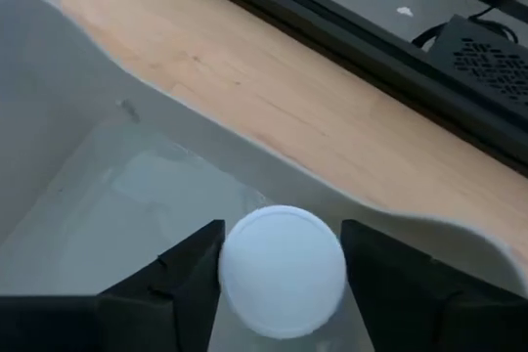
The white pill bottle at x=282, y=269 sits 2.4 centimetres from the gripper's fingertips.
